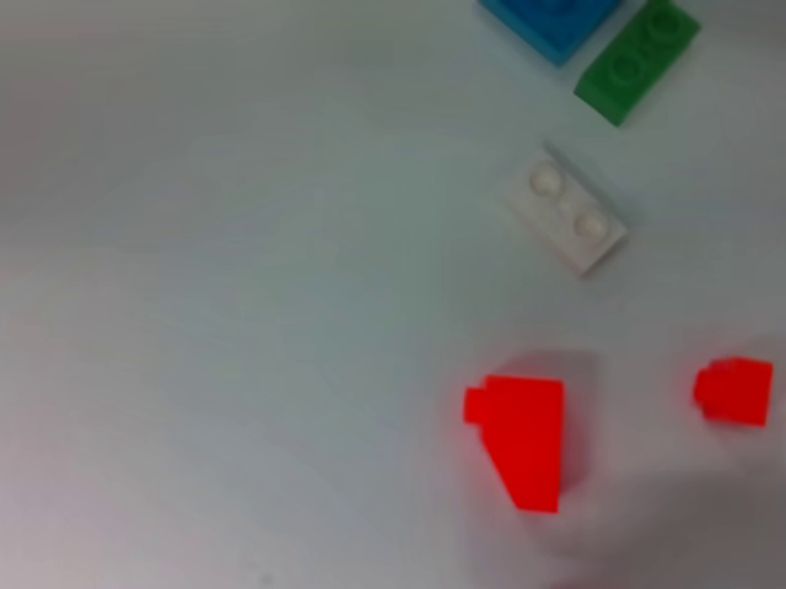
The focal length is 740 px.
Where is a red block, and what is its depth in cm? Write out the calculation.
Position in the image: (732, 387)
Edges: (728, 421), (736, 359)
Size in pixels = sqrt((736 - 728)**2 + (421 - 359)**2) = 63 px
Physical size ~ 1.5 cm
Distance = focal length * physical size / size in pixels = 740 * 1.5 / 63 = 17.6 cm
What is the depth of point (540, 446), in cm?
17.9
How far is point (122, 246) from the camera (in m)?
0.202
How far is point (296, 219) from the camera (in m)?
0.201
